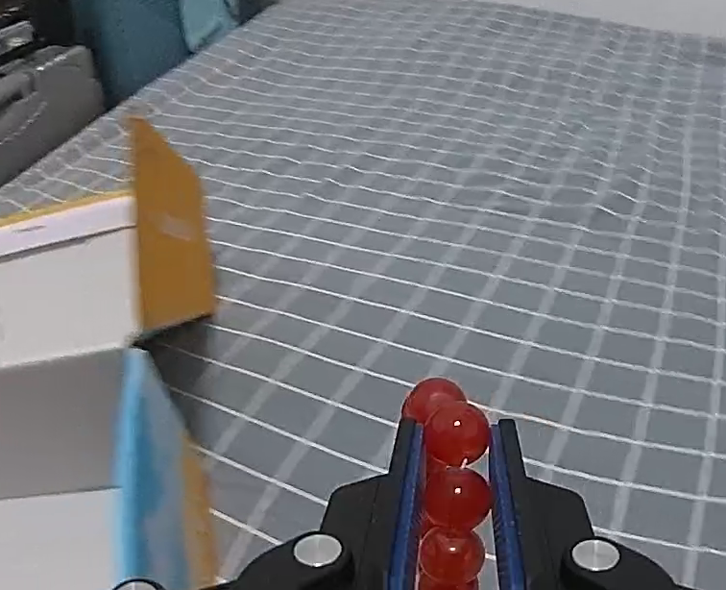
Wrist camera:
Find the real distance, not the image one, between the surface at (597, 342) and the surface at (52, 318). Give it in centimetres. Just the number.
Answer: 47.6
How far does the camera sit from the surface at (52, 318)? Give it in centimetres. Just the number.
Answer: 49.5
I'd like the distance from the camera to the surface at (254, 471). Give it in centimetres. Just the number.
Answer: 36.5
Is the surface at (463, 107) farther from the camera than the surface at (80, 559)? Return a boolean.
Answer: true
I want to know how far the surface at (484, 377) is from the camera. Give it in centimetres. Just the number.
Answer: 41.5
Estimate the true distance between the surface at (463, 107) and the surface at (254, 471). Give it in centimetres. Just the number.
Answer: 62.8
Estimate depth: the surface at (459, 110). Give it in centimetres. Just the number.
Answer: 81.1
Need depth of the surface at (597, 342) from the camera. Give it in centimetres. Just the number.
Answer: 43.2
